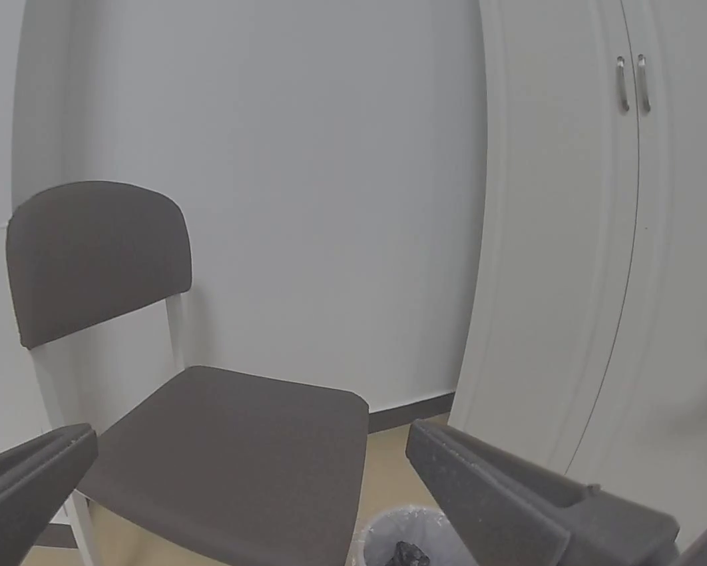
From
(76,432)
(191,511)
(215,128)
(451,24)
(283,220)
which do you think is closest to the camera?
(76,432)

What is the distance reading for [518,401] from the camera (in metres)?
0.861

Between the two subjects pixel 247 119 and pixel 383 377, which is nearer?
pixel 247 119

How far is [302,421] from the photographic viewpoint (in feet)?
1.733

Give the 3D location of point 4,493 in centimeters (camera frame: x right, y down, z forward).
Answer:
(-6.2, 4.4, 3.7)

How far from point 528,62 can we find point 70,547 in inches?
61.26

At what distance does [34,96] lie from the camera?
371 millimetres

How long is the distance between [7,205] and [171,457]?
0.457m

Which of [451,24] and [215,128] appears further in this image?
[451,24]

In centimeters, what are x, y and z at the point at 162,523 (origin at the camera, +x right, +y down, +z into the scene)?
(-19.1, 27.5, 29.8)

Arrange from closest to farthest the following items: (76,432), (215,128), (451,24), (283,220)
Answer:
(76,432) → (215,128) → (283,220) → (451,24)

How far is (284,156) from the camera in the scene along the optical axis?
826mm

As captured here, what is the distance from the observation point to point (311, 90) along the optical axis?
2.686 feet

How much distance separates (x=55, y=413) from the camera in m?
0.314

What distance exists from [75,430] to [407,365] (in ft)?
3.922

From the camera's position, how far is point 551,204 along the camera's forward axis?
763 mm

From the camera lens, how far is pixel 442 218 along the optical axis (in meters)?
1.133

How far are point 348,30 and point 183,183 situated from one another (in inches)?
24.70

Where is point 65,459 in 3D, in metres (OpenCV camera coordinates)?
(-0.068, 0.047, 0.061)

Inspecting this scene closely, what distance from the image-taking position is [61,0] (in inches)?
15.62

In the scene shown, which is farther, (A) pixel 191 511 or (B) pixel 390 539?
(B) pixel 390 539

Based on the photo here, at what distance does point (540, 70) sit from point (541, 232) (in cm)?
37.2

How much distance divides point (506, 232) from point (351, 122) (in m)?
0.495
